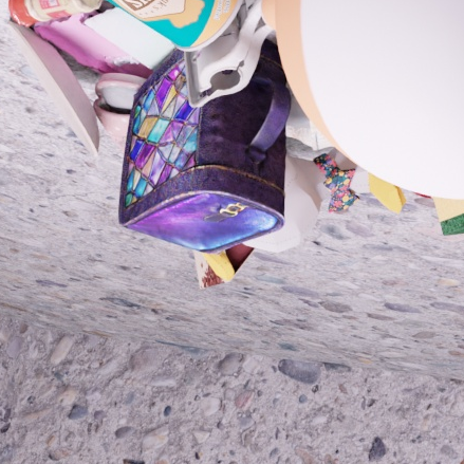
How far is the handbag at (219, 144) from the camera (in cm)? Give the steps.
Edges: (179, 51), (181, 246)
Real size ~ 21.1 cm
Size in the image = sqrt((181 - 179)**2 + (246 - 51)**2) = 195 px
Focal length ~ 970 px
Distance from the camera = focal length * real size / size in the image = 970 * 21.1 / 195 = 105.0 cm
